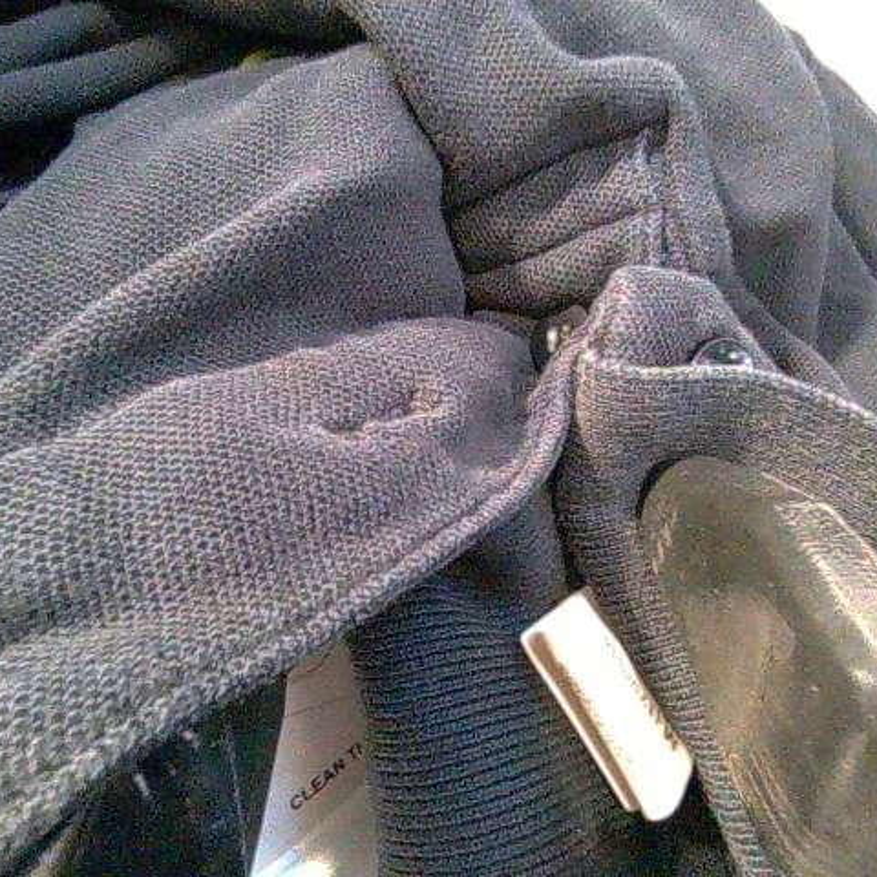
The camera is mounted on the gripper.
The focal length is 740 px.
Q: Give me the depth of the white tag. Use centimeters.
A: 9.0 centimeters.
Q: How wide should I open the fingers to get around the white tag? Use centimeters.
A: 1.0 centimeters.
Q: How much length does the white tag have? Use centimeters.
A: 2.6 centimeters.
